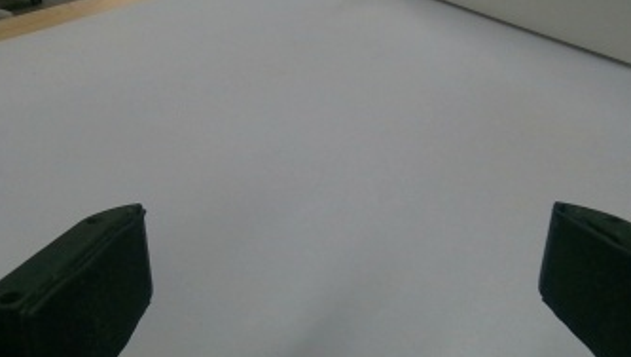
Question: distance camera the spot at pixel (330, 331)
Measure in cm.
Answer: Around 16.4 centimeters.

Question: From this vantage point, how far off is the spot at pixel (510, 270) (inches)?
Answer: Around 7.5 inches.

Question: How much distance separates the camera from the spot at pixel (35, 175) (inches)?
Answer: I'd estimate 8.6 inches.

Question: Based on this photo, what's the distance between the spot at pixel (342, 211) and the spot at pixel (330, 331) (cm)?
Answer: It's about 6.5 centimeters.

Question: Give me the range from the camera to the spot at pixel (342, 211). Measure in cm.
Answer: Depth: 21.2 centimeters.

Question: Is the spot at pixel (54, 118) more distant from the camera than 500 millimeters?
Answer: No.

